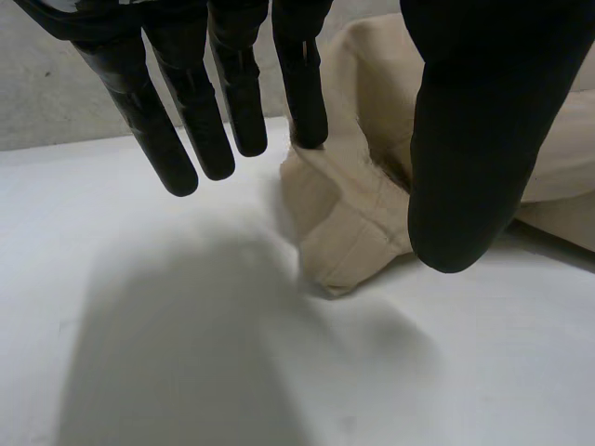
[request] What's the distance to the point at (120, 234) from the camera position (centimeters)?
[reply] 35.6 cm
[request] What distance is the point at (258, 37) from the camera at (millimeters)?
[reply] 616 mm
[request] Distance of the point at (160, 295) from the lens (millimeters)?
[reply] 292 mm
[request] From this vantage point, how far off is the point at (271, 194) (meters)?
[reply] 0.423 m
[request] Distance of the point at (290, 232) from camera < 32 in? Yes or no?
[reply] Yes
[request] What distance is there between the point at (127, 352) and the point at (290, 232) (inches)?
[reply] 7.0 in
